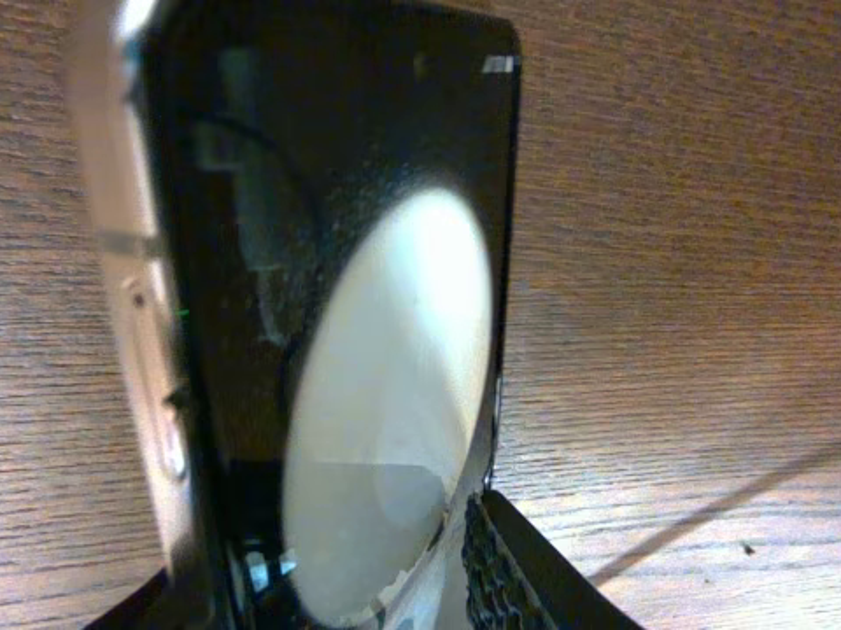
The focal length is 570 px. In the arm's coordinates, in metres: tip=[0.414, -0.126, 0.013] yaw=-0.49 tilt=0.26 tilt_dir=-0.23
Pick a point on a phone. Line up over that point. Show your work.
Phone: at (335, 298)
Spot straight below the gripper: (378, 507)
Error right in the image ≈ -0.005 m
Error up in the image ≈ 0.037 m
Image right, in the arm's axes = (cos(yaw), sin(yaw)) = (cos(-0.49), sin(-0.49)) = (0.882, -0.471)
Image up, in the arm's axes = (-sin(yaw), cos(yaw)) = (0.471, 0.882)
Move = error right × image right + error up × image up = -0.005 × (0.882, -0.471) + 0.037 × (0.471, 0.882) = (0.013, 0.035) m
Goal = tip + move = (0.414, -0.126) + (0.013, 0.035) = (0.427, -0.091) m
Length of the move = √(0.013² + 0.035²) = 0.037 m
Already lined up (within 0.02 m)? 0.037 ≥ 0.02, so no
